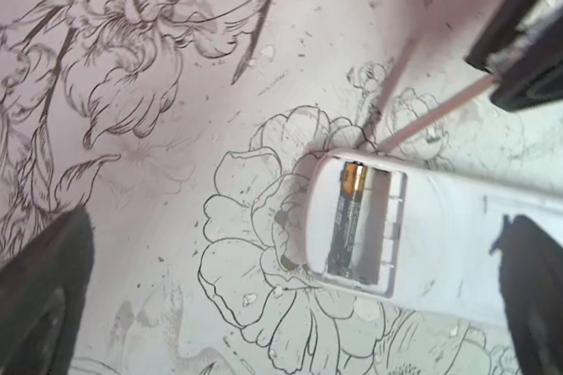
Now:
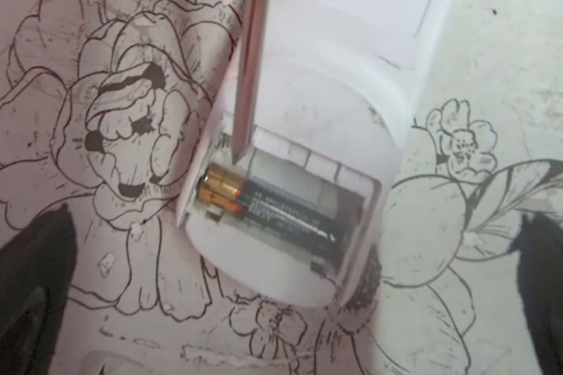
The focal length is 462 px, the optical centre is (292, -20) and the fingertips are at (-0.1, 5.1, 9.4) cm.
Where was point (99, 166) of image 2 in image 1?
[276, 235]
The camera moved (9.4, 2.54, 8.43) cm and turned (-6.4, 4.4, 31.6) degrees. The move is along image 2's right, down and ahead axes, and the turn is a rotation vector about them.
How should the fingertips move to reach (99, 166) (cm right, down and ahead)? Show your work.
Match in image 1: (276, 235)
Lens distortion: small
Without the rotation = (276, 235) rotated by (6.4, -4.4, -31.6) degrees = (359, 154)
Disparity in x = 359 - 99 = 260 px
Pixels from centre = 359 - 292 = 67 px
Depth = (focal length * move right - pixels from centre * move ahead) / disparity = (462 * 9.4 - 67 * 8.43) / 260 = (4342.8 - 564.81) / 260 = 3777.99 / 260 = 14.5 cm
Right of the camera ≈ -6.1 cm
Down from the camera ≈ 5.5 cm
From the fingertips = (right, down, depth) - fingertips = (-6.1, 5.5, 14.5) - (-0.1, 5.1, 9.4) = (-6.0, 0.4, 5.1) cm
Between the fingers? no
